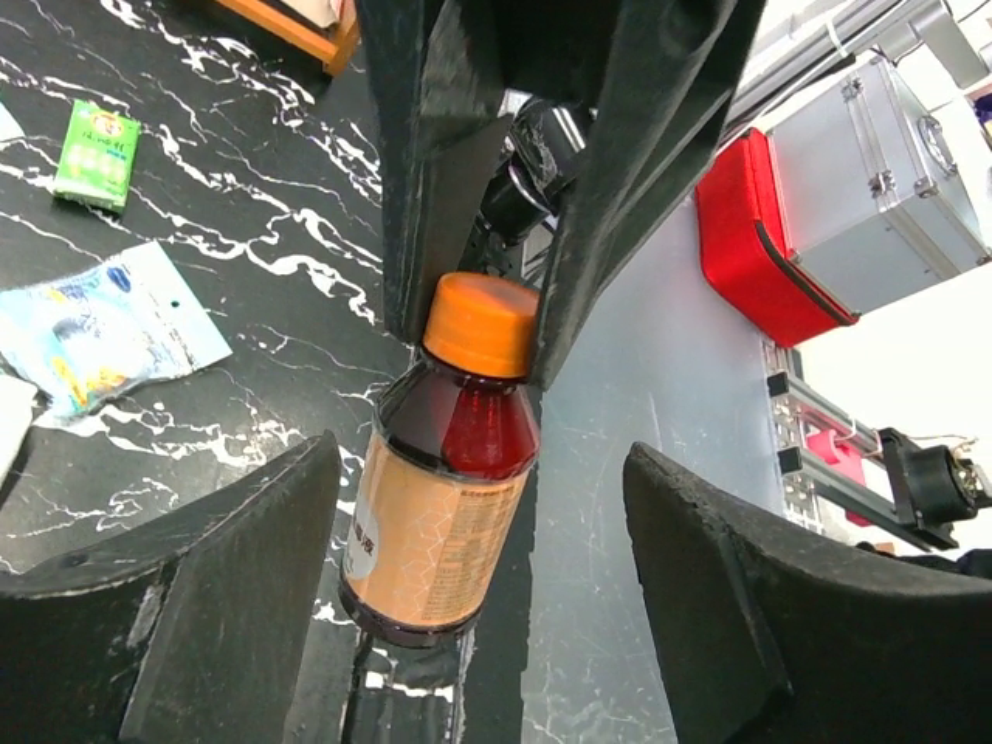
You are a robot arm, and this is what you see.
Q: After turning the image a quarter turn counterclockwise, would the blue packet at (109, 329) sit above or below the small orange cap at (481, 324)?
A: Below
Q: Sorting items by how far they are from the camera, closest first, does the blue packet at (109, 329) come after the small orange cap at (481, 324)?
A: Yes
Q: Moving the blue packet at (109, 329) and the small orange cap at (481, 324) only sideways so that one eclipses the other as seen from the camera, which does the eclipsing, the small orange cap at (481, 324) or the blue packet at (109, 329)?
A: The small orange cap
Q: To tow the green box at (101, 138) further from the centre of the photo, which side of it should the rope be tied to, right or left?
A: Left
